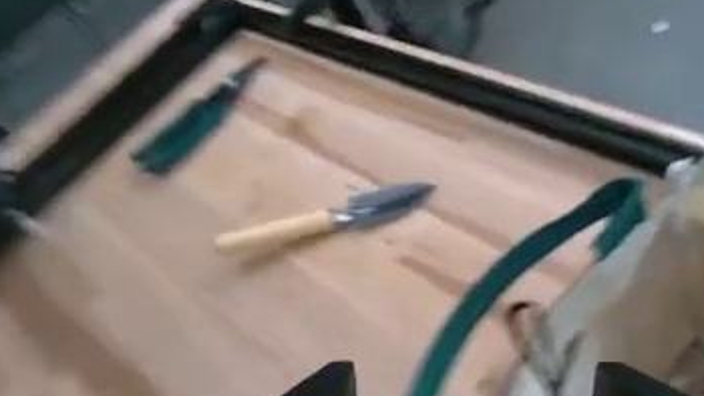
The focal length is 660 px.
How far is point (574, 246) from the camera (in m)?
0.42
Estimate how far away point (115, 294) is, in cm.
55.9
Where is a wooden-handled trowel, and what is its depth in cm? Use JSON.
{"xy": [383, 204], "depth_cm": 49.8}
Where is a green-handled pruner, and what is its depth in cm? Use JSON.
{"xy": [186, 131], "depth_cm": 64.5}
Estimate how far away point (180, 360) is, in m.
0.49
